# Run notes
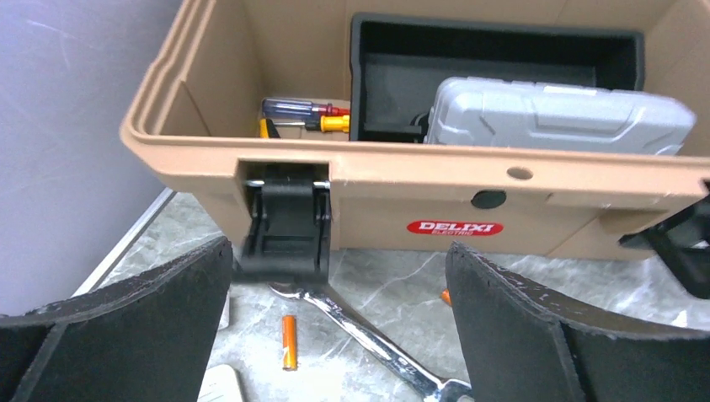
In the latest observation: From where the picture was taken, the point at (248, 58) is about 37.0 cm away.
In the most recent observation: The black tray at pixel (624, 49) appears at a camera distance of 35.2 cm.
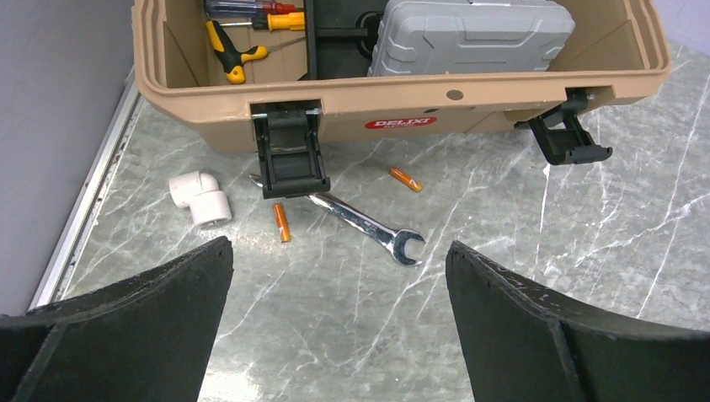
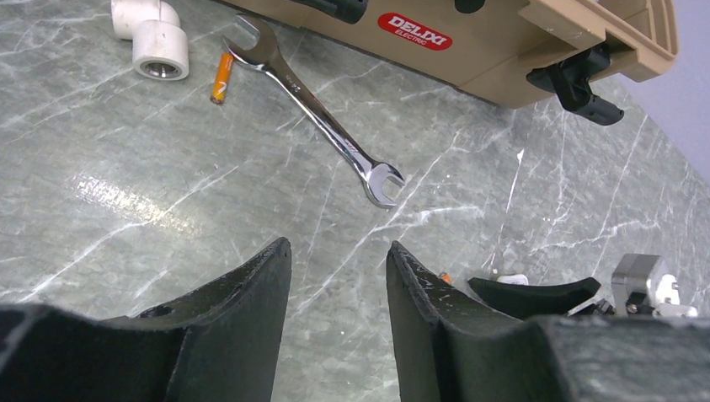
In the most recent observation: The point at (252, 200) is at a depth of 30.9 cm.
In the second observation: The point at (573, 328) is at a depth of 6.6 cm.
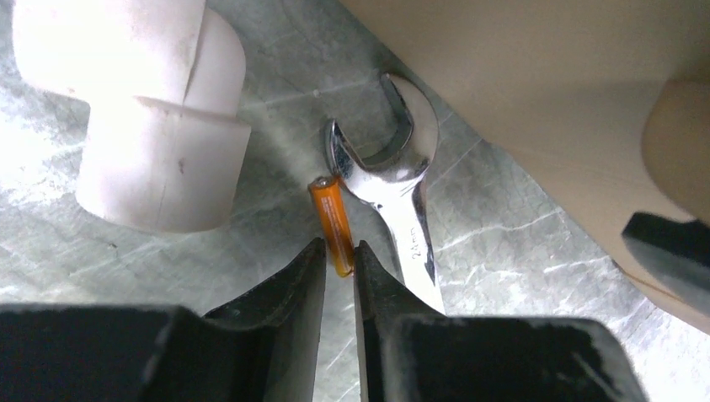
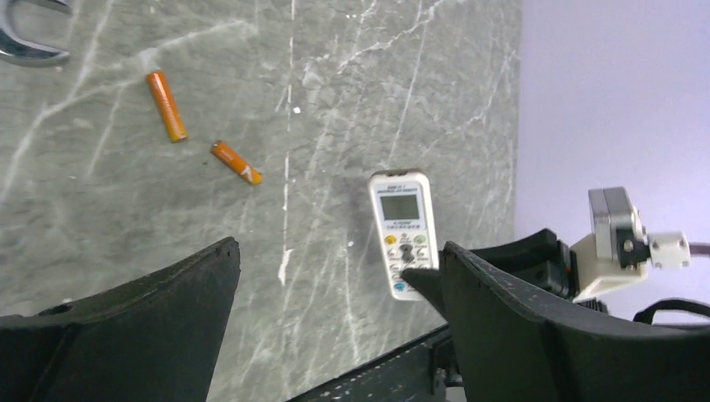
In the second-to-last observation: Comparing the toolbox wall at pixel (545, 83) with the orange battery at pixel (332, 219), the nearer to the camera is the toolbox wall.
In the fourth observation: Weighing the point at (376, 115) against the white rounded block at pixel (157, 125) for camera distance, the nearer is the white rounded block at pixel (157, 125).
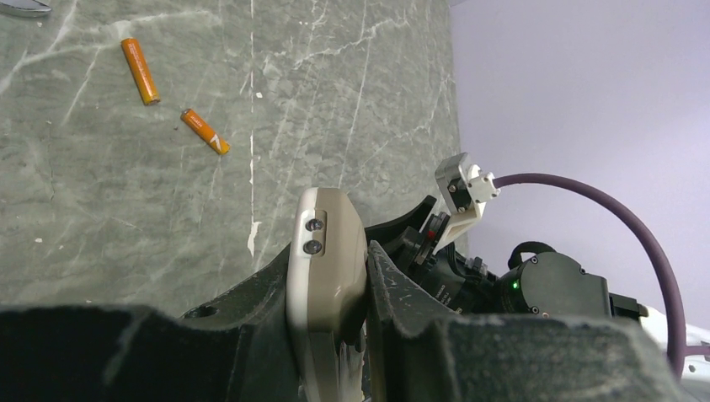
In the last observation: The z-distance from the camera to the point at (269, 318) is 7.3 cm.
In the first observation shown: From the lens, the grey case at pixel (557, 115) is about 26.0 cm away.
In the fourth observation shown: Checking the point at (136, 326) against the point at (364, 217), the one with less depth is the point at (136, 326).
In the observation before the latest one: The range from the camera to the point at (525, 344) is 7.6 cm.
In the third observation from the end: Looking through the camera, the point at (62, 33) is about 6.9 cm away.
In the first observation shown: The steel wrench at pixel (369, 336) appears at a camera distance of 31.2 cm.
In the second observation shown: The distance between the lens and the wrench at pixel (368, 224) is 42.1 cm.
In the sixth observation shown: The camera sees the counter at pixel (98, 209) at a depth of 22.5 cm.
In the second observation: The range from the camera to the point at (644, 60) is 33.6 cm.
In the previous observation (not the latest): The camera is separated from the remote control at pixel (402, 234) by 30.6 cm.
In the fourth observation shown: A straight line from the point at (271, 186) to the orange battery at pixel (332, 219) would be 2.7 cm long.
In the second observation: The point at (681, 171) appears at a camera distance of 53.9 cm.
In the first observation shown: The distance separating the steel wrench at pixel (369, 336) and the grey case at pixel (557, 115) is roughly 22.8 cm.
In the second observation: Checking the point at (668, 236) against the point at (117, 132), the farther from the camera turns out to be the point at (668, 236).
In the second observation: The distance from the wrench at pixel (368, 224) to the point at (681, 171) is 49.3 cm.
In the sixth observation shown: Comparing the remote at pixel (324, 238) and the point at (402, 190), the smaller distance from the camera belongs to the remote at pixel (324, 238).
